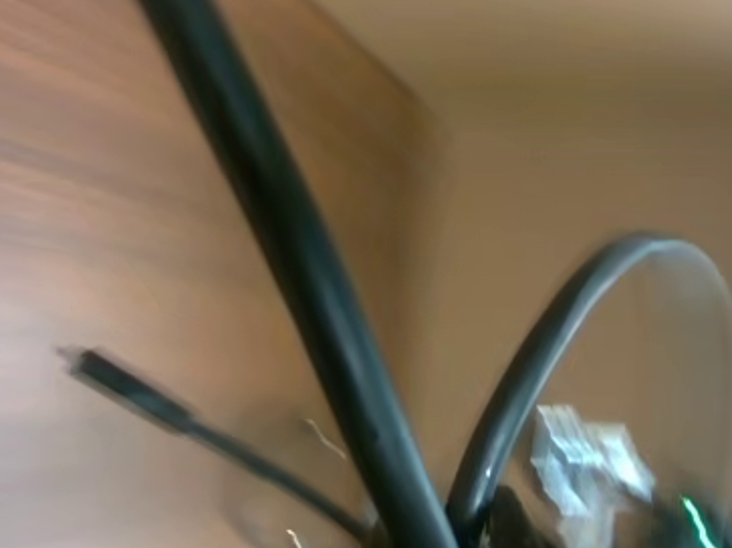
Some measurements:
Estimate the camera's range to point <507, 522>.
1: 0.077 metres
2: 0.138 metres
3: 0.043 metres
4: 0.248 metres
=> 1
please estimate depth for point <309, 29>
1: 0.217 metres
2: 0.400 metres
3: 0.737 metres
4: 1.359 metres
=> 3
the depth at point <281, 323>?
1: 0.369 metres
2: 0.718 metres
=> 2
